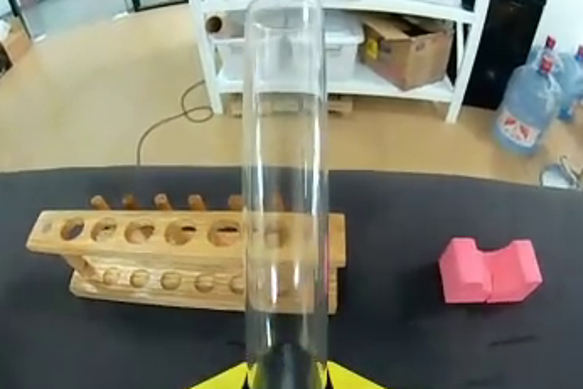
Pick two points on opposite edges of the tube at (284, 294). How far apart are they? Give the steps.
Physical span: about 2.2 cm
Opposite edges: (246, 294), (327, 294)
Apparent span = 327 - 246 = 81 px
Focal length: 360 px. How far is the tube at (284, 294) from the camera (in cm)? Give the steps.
Depth = focal length * physical span / apparent span = 360 * 2.2 / 81 = 9.8 cm
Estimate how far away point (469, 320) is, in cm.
26.9
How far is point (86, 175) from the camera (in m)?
0.371
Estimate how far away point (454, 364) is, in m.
0.250
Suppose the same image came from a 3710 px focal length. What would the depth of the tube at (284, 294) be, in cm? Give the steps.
Depth = focal length * physical span / apparent span = 3710 * 2.2 / 81 = 100.8 cm
